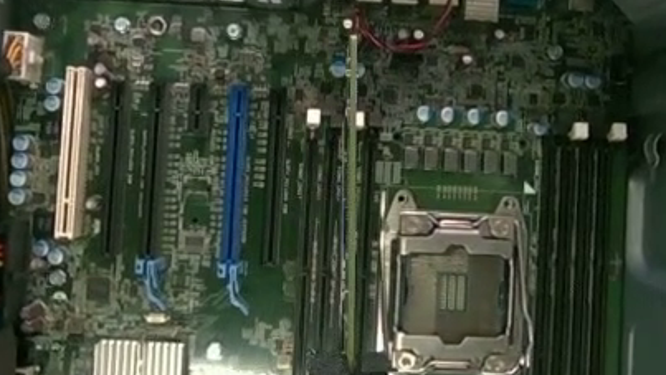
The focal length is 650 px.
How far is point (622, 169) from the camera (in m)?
0.345
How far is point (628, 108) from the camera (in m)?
0.348
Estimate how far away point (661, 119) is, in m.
0.319
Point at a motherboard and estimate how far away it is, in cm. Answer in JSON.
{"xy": [258, 192], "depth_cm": 33.8}
